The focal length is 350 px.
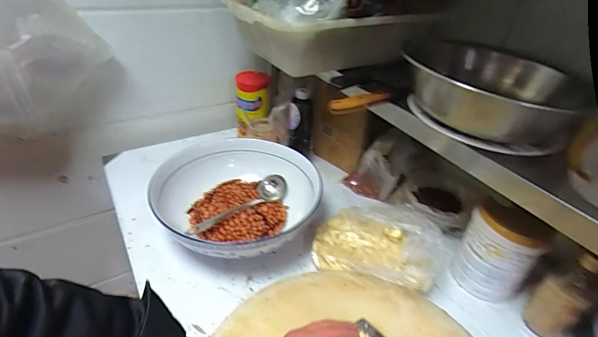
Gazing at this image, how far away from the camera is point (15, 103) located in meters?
0.80

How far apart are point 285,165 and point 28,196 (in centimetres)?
77.1

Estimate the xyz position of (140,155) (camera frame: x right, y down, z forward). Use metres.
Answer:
(-0.451, -0.036, 0.996)

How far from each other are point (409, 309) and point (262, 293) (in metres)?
0.26

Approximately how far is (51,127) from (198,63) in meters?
0.43

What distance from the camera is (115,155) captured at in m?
1.04

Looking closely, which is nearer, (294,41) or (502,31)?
(294,41)

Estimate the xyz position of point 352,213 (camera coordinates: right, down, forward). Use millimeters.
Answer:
(121, 100, 786)

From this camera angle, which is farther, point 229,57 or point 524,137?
point 229,57

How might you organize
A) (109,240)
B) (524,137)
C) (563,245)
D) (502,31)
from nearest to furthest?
1. (524,137)
2. (563,245)
3. (502,31)
4. (109,240)

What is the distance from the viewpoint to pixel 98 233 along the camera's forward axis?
3.694 feet

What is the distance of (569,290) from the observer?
585 millimetres

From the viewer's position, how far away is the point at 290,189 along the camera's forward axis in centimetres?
82.7

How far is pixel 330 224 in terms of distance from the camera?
2.601 ft

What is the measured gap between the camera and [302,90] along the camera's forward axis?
911mm

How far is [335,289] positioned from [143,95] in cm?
95.2

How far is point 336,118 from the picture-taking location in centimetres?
96.5

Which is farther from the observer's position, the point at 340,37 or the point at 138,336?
the point at 340,37

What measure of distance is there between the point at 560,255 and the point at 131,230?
0.86 metres

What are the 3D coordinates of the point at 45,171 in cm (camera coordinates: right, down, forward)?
(-72.3, 0.7, 100.1)

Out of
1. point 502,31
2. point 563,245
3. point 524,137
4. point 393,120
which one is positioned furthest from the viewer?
point 502,31

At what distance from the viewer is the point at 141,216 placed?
2.659ft

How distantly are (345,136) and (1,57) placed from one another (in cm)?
81.4
